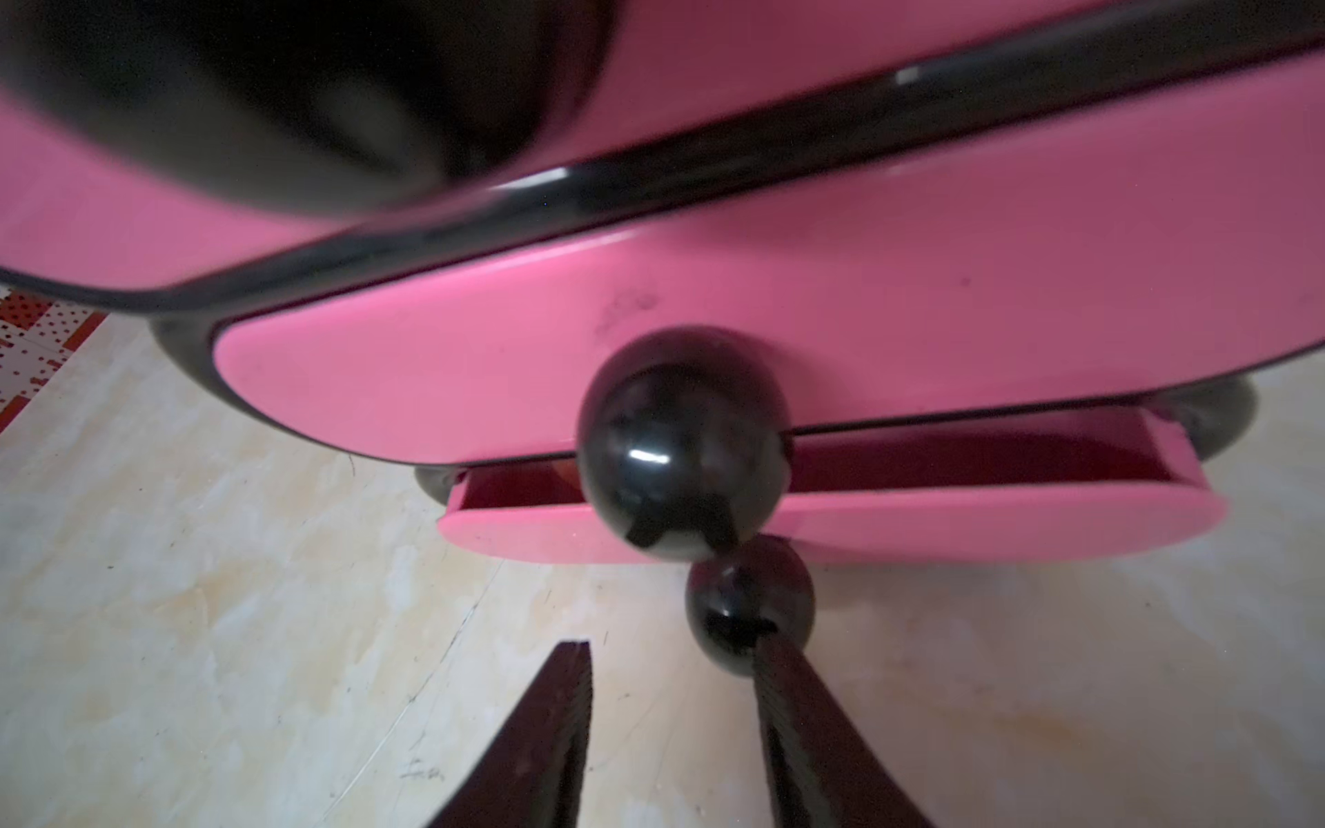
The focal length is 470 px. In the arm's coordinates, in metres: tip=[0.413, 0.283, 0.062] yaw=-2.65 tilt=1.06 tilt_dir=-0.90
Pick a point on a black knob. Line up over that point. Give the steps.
Black knob: at (747, 590)
Where the gripper would land: (720, 690)
Error right in the image ≈ 0.018 m
Error up in the image ≈ 0.014 m
Image right, in the arm's axes = (cos(yaw), sin(yaw)) = (cos(-2.65), sin(-2.65)) = (-0.882, -0.472)
Image up, in the arm's axes = (-sin(yaw), cos(yaw)) = (0.472, -0.882)
Move = error right × image right + error up × image up = 0.018 × (-0.882, -0.472) + 0.014 × (0.472, -0.882) = (-0.009, -0.021) m
Goal = tip + move = (0.413, 0.283) + (-0.009, -0.021) = (0.404, 0.262) m
Length of the move = √((-0.009)² + (-0.021)²) = 0.023 m
Lined up before the move (within 0.02 m)? 0.023 ≥ 0.02, so no
